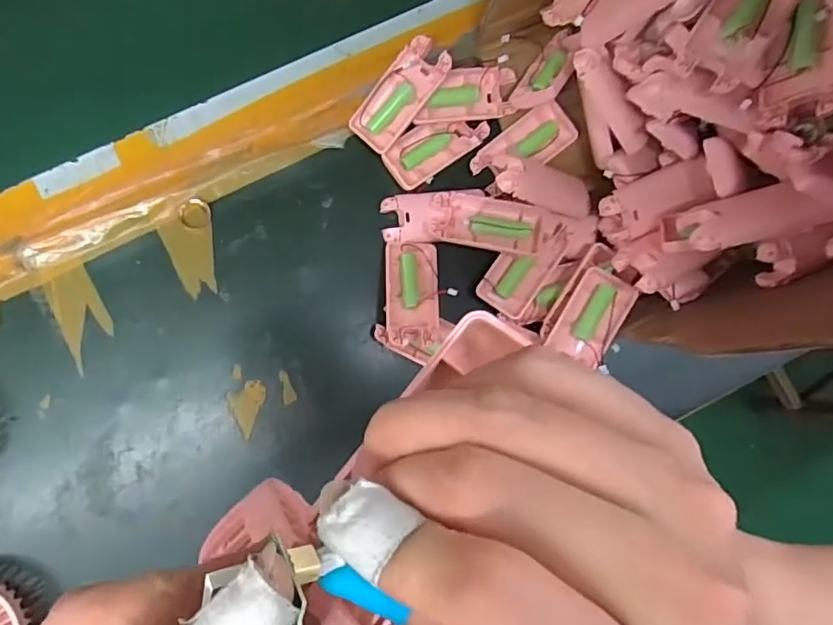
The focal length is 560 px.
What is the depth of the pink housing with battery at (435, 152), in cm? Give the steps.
Edge pixels: (398, 185), (486, 121)
Real span ≈ 9.8 cm
Span in pixels = √((486 - 398)² + (185 - 121)²) = 109 px
Distance = focal length × real span / span in pixels = 560 × 9.8 / 109 = 50.3 cm
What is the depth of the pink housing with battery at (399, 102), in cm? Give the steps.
Edge pixels: (446, 51), (372, 149)
Real span ≈ 10.6 cm
Span in pixels = √((446 - 372)² + (149 - 51)²) = 123 px
Distance = focal length × real span / span in pixels = 560 × 10.6 / 123 = 48.3 cm
